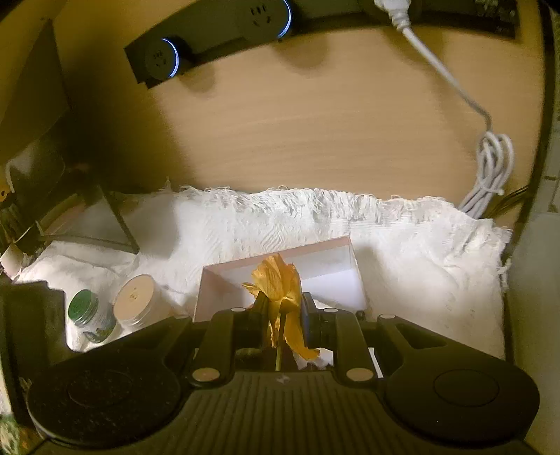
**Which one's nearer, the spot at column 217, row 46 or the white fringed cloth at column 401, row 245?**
The spot at column 217, row 46

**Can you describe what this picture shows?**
A black gripper reaches toward a crumpled yellow-orange item over an open box on a surface covered with white fabric, with a wooden panel behind.

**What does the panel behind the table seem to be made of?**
Light brown wood

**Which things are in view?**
A black gripper, a yellow-orange crumpled item, an open box, a white cover, a green cylindrical item, a tan roll, a white coiled cable and a wooden panel.

